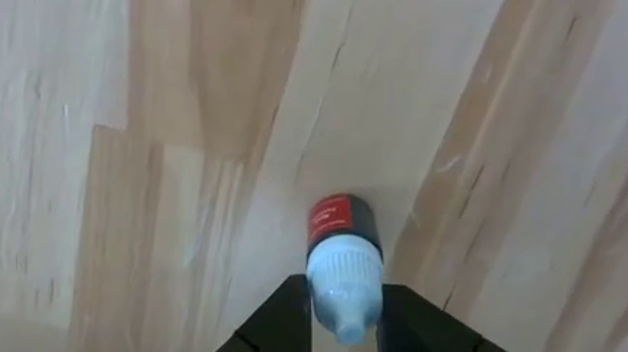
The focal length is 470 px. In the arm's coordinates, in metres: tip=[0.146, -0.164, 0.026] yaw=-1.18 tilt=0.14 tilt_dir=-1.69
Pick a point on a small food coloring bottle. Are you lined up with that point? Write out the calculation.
Small food coloring bottle: pixel (341, 228)
Going straight down, the gripper lands at: (349, 298)
Gap right in the picture ≈ -0.001 m
Gap up in the picture ≈ 0.014 m
Picture right, in the arm's axes = (cos(yaw), sin(yaw)) = (cos(-1.18), sin(-1.18)) = (0.381, -0.925)
Picture up, in the arm's axes = (-sin(yaw), cos(yaw)) = (0.925, 0.381)
Move = gap right × picture right + gap up × picture up = -0.001 × (0.381, -0.925) + 0.014 × (0.925, 0.381) = (0.013, 0.006) m
Goal = tip + move = (0.146, -0.164) + (0.013, 0.006) = (0.159, -0.158) m
Distance to move = √(0.013² + 0.006²) = 0.014 m
Lined up (within 0.02 m)? 0.014 < 0.02, so yes
